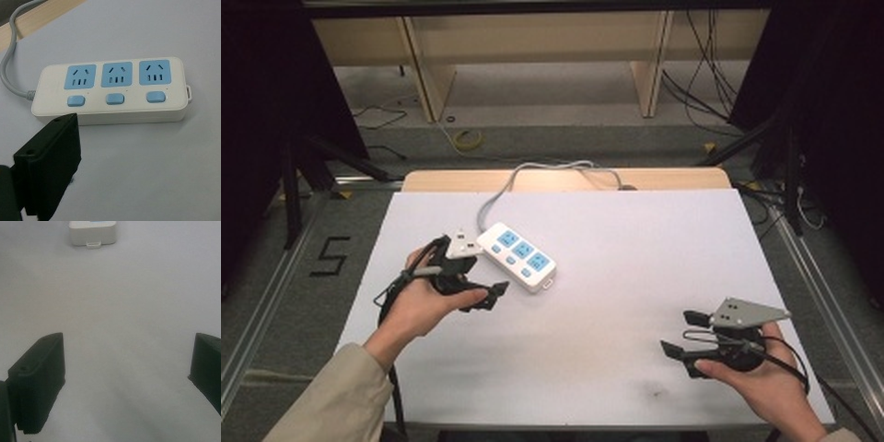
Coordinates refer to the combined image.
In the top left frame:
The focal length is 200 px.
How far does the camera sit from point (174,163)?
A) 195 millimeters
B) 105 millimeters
A) 195 millimeters
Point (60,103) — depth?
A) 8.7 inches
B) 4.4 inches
A) 8.7 inches
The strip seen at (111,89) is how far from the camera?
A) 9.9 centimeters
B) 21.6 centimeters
B) 21.6 centimeters
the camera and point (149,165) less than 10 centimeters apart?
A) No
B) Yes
A) No
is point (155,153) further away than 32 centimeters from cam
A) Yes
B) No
B) No
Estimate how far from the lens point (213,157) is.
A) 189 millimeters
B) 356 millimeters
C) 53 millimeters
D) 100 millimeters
A) 189 millimeters
